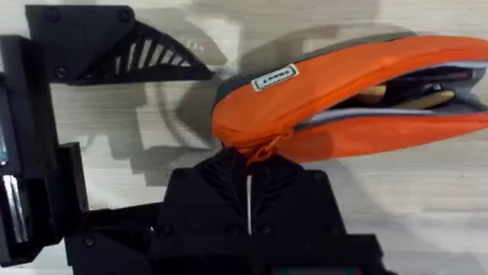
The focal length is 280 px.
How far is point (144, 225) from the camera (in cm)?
18.1
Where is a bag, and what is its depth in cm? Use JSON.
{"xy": [297, 111], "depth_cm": 19.1}
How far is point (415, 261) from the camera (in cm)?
34.6
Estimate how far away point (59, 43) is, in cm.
15.0
